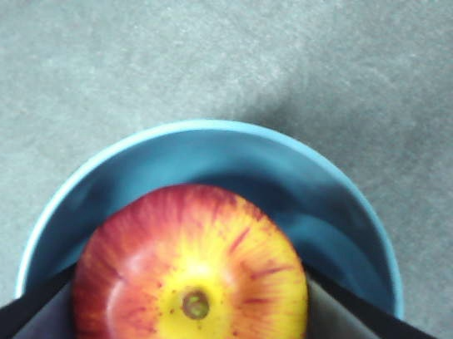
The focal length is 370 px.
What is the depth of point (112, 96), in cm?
17.5
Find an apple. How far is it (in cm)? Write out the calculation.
Pixel: (189, 280)
Opposite edges: (72, 291), (306, 290)
Size in pixels = sqrt((306 - 72)**2 + (291 - 290)**2) = 234 px
Real size ~ 6.5 cm
Depth = focal length * real size / size in pixels = 370 * 6.5 / 234 = 10.3 cm
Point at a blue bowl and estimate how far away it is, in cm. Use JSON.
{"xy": [333, 228], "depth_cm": 13.8}
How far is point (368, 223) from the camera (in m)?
0.118
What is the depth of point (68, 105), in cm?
17.6
